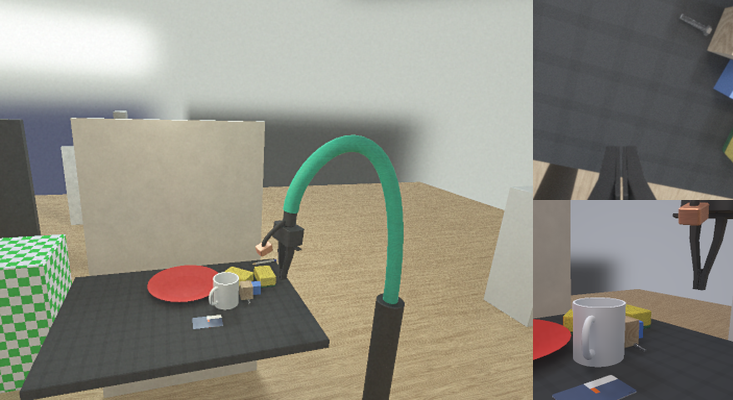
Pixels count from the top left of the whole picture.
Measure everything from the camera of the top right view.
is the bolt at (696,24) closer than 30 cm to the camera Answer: yes
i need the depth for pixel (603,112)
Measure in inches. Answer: The depth is 8.7 in.
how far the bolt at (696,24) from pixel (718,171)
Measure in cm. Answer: Straight line: 17.0 cm.
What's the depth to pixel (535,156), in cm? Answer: Roughly 22.9 cm.
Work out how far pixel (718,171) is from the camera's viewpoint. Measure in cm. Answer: Estimated at 25.7 cm.
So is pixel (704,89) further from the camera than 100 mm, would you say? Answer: yes
